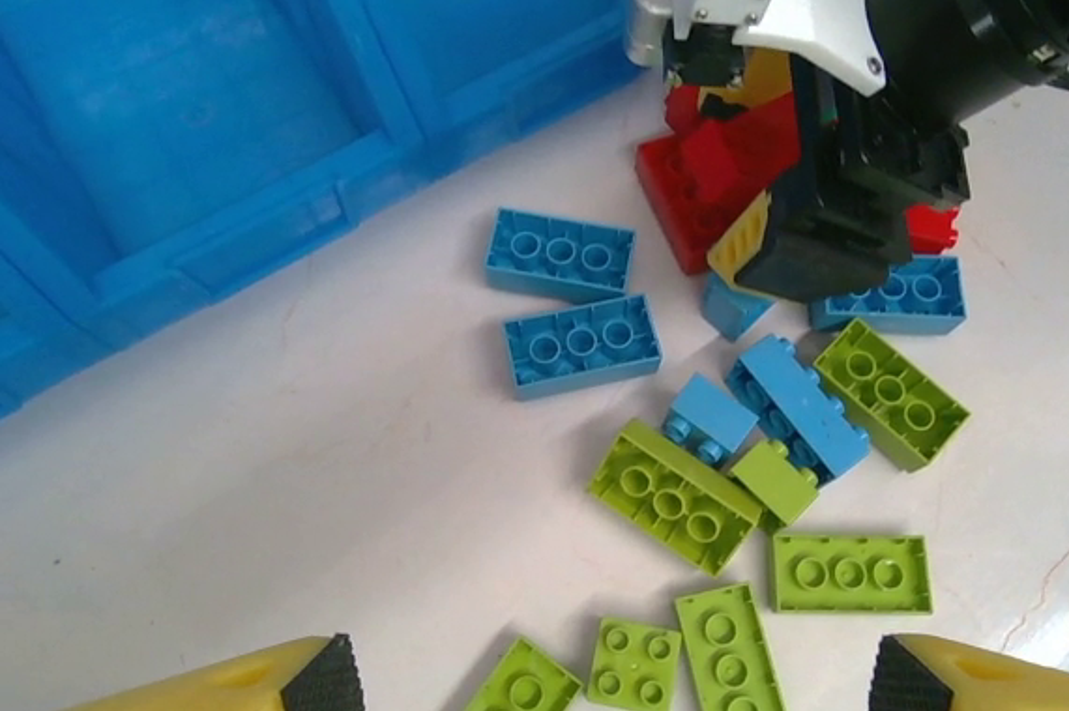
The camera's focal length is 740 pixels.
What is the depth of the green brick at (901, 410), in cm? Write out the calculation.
True span ≈ 6.3 cm
Endpoints: (828, 348), (942, 445)
Apparent span = √((942 − 828)² + (445 − 348)²) = 150 px
Distance from the camera = focal length × true span ÷ apparent span = 740 × 6.3 ÷ 150 = 31.1 cm
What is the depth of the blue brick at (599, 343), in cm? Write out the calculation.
True span ≈ 6.3 cm
Endpoints: (512, 361), (654, 332)
Apparent span = √((654 − 512)² + (361 − 332)²) = 145 px
Distance from the camera = focal length × true span ÷ apparent span = 740 × 6.3 ÷ 145 = 32.2 cm
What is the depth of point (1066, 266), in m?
0.364
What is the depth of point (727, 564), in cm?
31.2
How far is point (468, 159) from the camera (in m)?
0.346
